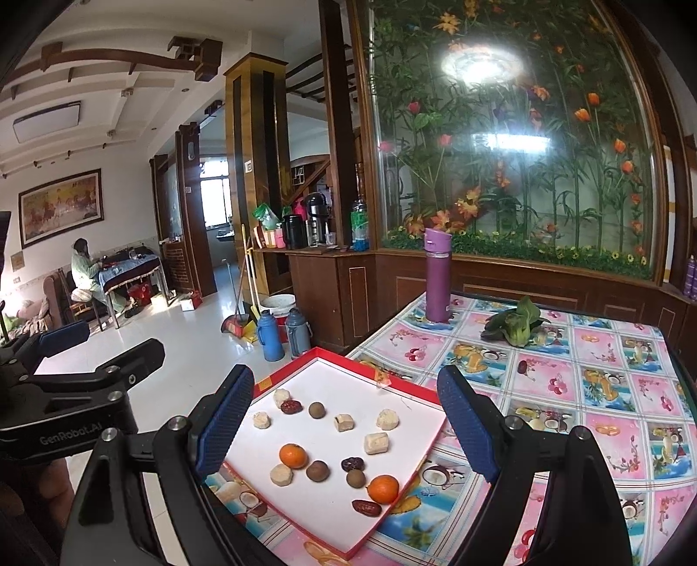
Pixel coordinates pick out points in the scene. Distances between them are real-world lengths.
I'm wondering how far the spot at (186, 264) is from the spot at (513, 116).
403.0 cm.
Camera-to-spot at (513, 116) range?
94.7 cm.
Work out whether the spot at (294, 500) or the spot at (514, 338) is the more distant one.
The spot at (514, 338).
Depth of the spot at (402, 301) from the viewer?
161.1 cm.
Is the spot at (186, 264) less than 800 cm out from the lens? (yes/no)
Yes.
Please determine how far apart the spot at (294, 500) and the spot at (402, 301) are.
145.5 cm.
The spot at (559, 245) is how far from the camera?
104.8 cm.
